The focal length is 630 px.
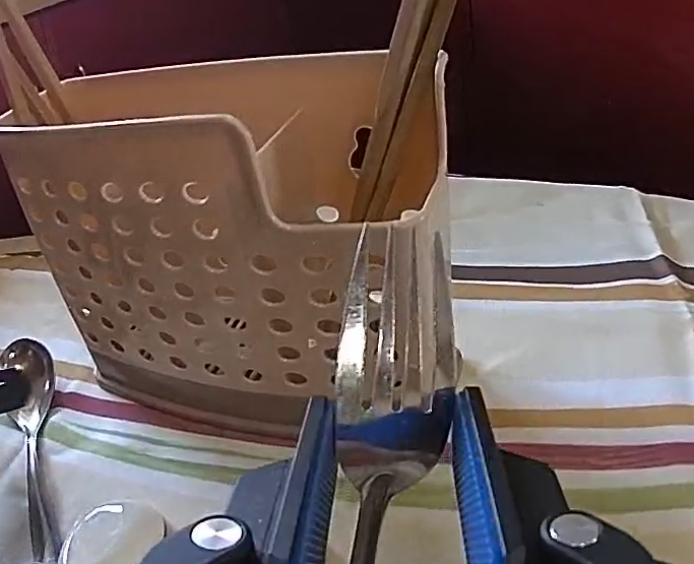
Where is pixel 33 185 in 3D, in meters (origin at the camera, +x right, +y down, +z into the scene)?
(-0.132, -0.039, 0.235)

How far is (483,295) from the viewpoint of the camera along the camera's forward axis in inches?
13.20

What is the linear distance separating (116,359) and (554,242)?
0.27 m

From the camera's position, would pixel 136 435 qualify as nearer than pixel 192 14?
Yes

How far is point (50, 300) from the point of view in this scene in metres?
0.39

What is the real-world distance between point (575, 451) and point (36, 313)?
1.087 ft

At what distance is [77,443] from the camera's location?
27.8 centimetres

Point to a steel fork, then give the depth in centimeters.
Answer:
[396,316], 13.5 centimeters

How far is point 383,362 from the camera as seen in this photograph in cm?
12.9

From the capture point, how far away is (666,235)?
373 millimetres

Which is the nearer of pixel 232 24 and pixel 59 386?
pixel 59 386

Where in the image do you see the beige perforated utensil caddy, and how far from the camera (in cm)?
(209, 267), 22.4 cm

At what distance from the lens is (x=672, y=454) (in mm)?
221

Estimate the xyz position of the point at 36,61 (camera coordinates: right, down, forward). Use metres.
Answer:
(-0.149, -0.102, 0.255)

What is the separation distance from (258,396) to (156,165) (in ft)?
0.36

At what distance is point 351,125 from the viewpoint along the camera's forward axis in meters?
0.24

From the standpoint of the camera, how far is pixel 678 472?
0.702ft

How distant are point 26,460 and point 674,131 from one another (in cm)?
60.3

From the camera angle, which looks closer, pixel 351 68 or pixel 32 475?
pixel 351 68
